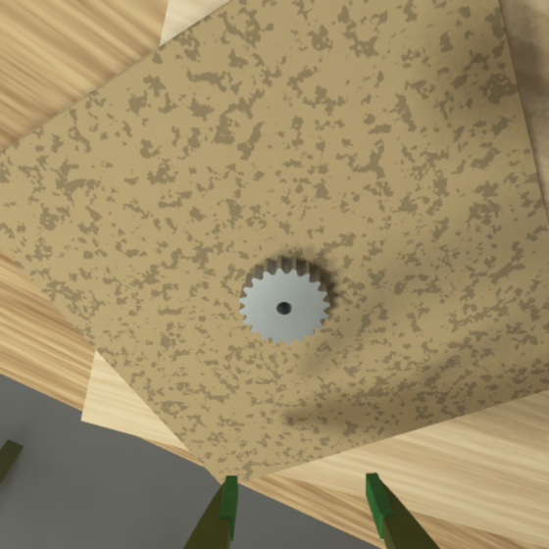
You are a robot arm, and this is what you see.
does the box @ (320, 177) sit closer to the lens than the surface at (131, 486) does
yep
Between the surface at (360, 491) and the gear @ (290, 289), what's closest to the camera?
That would be the gear @ (290, 289).
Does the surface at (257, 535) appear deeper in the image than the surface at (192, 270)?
yep
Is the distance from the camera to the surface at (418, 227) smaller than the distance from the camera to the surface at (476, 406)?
yep
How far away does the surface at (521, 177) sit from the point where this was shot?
Close to 15.1 cm.
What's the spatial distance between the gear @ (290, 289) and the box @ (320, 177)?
~4.5 cm
